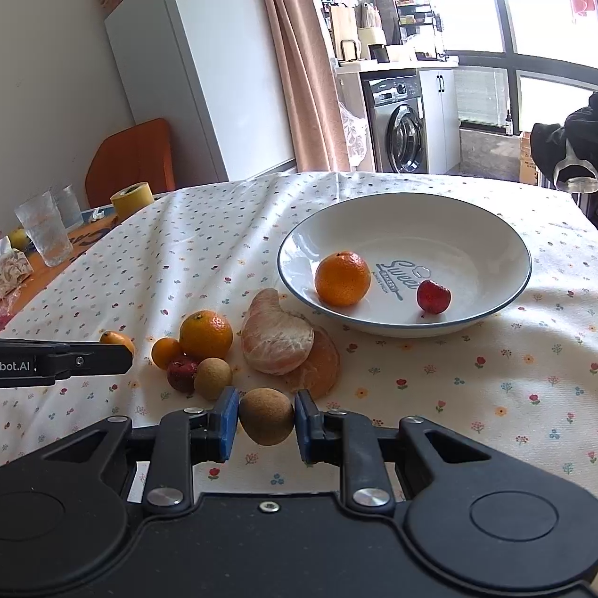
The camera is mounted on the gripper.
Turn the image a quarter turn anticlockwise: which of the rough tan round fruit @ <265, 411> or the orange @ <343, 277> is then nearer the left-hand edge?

The orange.

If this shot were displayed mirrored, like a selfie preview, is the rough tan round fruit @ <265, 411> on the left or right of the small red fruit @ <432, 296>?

Right.

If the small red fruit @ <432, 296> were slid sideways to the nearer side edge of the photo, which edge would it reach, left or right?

Right.

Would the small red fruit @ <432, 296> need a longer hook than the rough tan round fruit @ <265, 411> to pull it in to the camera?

Yes.

